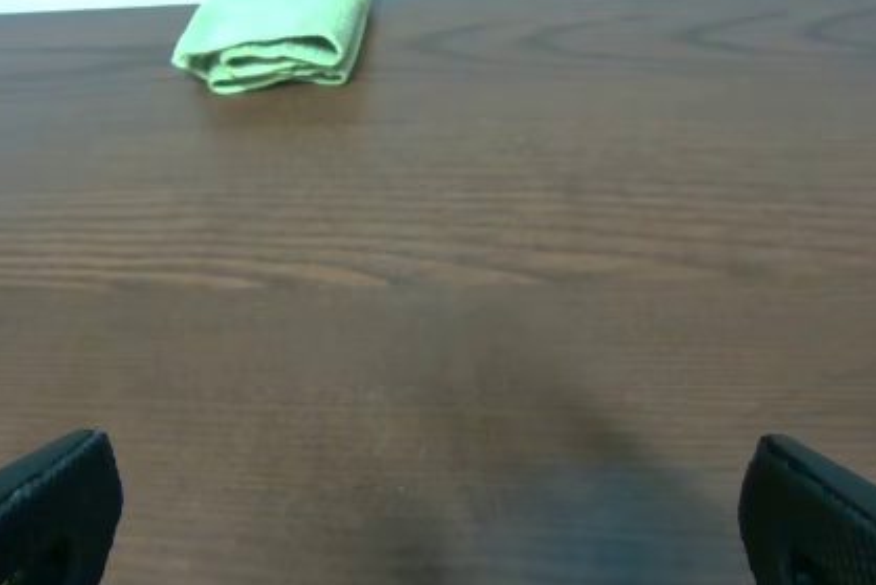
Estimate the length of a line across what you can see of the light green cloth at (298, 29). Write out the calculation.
Actual size ≈ 12.9 cm
Opposite edges: (179, 41), (363, 24)
Size in the image = √((363 − 179)² + (41 − 24)²) = 185 px
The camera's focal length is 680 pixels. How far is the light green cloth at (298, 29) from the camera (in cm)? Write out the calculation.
Depth = focal length × actual size / size in the image = 680 × 12.9 / 185 = 47.4 cm
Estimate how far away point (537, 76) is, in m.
0.474
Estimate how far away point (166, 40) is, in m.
0.557
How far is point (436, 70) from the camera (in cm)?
48.8
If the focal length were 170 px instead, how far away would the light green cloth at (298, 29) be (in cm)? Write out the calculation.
Depth = focal length × actual size / size in the image = 170 × 12.9 / 185 = 11.9 cm
